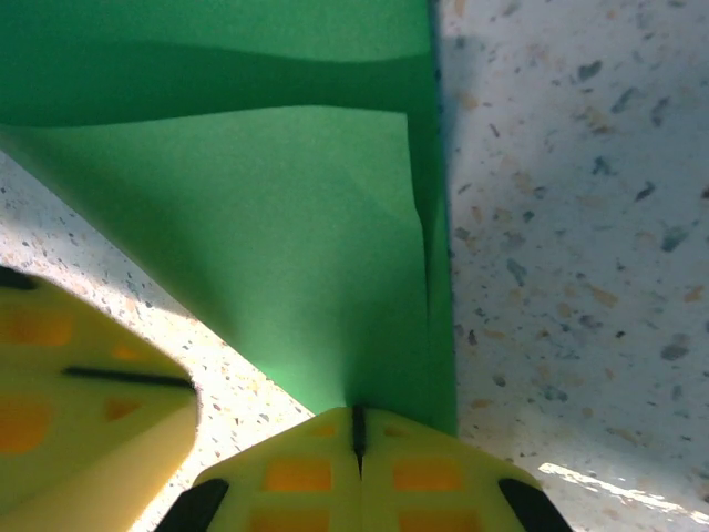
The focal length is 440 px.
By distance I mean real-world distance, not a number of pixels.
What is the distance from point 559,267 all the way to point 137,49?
8.0 cm

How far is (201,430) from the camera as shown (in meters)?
0.127

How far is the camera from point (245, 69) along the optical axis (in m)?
0.068

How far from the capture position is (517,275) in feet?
0.214

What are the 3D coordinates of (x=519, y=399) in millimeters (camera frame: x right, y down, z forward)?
(28, 22, 75)

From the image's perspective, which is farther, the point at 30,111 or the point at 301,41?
the point at 30,111

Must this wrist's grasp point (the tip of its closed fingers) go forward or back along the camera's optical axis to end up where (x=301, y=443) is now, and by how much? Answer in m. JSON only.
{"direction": "back", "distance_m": 0.019}

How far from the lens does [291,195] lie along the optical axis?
0.074m

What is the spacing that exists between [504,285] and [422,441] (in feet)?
0.100

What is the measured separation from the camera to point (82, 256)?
11.5cm

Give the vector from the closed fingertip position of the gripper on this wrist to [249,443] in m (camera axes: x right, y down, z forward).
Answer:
(-0.030, 0.013, 0.025)

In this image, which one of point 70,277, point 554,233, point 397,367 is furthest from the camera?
point 70,277

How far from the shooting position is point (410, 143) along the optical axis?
0.062 meters

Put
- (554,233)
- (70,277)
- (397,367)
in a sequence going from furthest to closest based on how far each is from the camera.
(70,277) > (397,367) > (554,233)

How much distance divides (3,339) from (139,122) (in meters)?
0.045

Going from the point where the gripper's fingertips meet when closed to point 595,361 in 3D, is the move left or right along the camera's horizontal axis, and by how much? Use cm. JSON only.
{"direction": "right", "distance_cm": 3.5}

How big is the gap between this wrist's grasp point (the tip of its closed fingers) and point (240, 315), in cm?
3.6

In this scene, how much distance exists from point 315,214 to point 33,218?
0.304ft

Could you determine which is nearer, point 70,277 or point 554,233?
point 554,233

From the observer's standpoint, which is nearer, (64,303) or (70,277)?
(64,303)

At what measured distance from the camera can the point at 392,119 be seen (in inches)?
2.44

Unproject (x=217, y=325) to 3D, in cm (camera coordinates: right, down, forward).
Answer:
(-3.2, 1.3, 9.9)

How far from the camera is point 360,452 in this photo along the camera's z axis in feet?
0.232

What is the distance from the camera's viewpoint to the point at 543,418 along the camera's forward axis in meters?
0.074

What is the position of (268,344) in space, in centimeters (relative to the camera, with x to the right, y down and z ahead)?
(-1.9, 1.6, 9.4)

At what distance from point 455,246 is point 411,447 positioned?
0.034 meters
